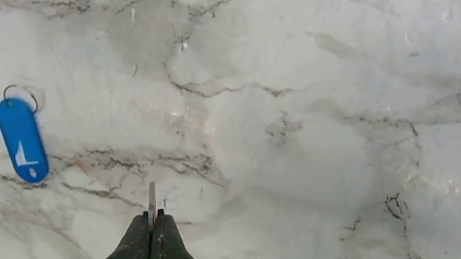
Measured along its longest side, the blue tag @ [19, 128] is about 4.8 centimetres.
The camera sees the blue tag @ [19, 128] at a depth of 23.0 centimetres.
